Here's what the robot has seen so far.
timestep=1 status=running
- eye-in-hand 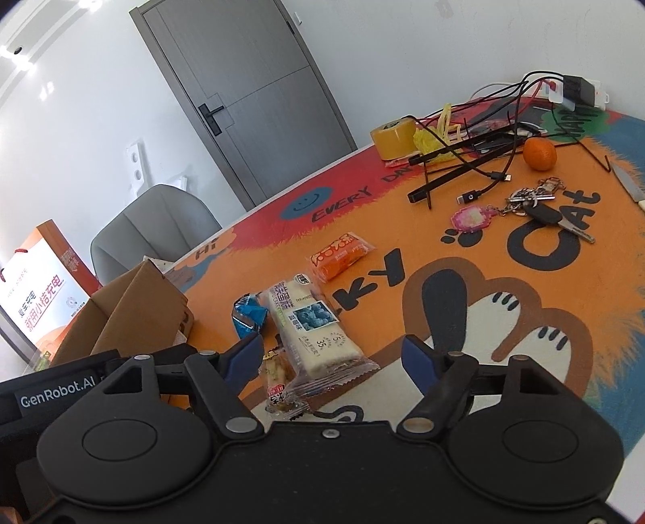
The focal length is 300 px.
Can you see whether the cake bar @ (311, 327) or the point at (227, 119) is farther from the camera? the point at (227, 119)
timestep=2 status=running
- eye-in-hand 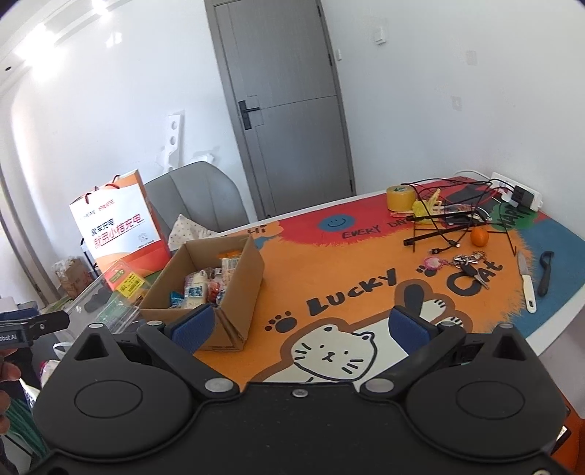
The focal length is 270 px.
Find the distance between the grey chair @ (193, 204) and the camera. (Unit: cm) 112.7 cm
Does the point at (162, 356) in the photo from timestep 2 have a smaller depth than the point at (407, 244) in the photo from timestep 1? yep
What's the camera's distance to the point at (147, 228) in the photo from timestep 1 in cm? 91.0 cm
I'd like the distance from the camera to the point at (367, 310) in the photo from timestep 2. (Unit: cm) 41.5 cm
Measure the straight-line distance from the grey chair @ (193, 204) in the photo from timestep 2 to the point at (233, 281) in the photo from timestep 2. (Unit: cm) 85.2 cm
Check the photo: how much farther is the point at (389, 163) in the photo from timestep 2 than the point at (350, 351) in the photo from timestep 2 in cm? 114.4 cm
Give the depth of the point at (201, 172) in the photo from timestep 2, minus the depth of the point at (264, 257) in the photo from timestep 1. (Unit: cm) 73.9 cm
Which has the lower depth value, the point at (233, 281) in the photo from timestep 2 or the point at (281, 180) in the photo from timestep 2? the point at (233, 281) in the photo from timestep 2
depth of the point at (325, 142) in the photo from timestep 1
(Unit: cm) 190.1 cm
